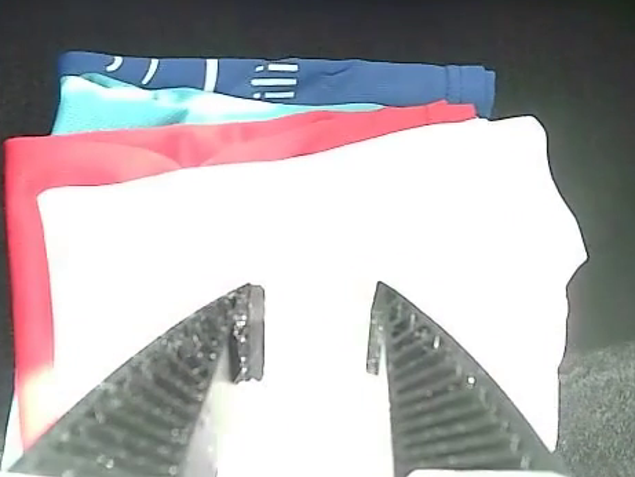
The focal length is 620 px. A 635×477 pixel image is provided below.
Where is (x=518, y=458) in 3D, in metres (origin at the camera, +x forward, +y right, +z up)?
(0.091, 0.028, -0.031)

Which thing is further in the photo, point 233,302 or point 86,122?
point 86,122

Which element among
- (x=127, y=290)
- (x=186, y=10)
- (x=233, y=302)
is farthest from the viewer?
(x=186, y=10)

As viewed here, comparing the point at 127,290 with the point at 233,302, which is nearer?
the point at 233,302

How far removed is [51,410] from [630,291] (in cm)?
27.6

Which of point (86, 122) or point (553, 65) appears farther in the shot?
point (553, 65)

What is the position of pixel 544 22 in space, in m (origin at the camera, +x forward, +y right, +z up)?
(0.336, 0.121, 0.115)

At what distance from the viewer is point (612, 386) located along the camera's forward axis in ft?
1.044

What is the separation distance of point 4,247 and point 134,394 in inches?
7.00

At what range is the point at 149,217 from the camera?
20.4 centimetres

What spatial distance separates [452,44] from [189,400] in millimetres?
267

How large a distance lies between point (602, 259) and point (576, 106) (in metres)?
0.080

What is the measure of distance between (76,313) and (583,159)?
0.261 metres

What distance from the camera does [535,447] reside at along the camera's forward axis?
0.307 feet

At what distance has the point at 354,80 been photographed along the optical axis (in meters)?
0.254

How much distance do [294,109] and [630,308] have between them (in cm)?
20.4

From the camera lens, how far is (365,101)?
10.00 inches

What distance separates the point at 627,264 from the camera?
0.330 metres

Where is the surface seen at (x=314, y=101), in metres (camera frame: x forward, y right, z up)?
(0.251, -0.001, 0.056)

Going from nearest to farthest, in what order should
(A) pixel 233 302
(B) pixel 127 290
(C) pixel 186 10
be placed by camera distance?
(A) pixel 233 302, (B) pixel 127 290, (C) pixel 186 10

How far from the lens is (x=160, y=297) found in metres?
0.199

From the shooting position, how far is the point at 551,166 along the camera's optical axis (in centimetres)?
32.7

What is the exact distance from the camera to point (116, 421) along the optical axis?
0.094m
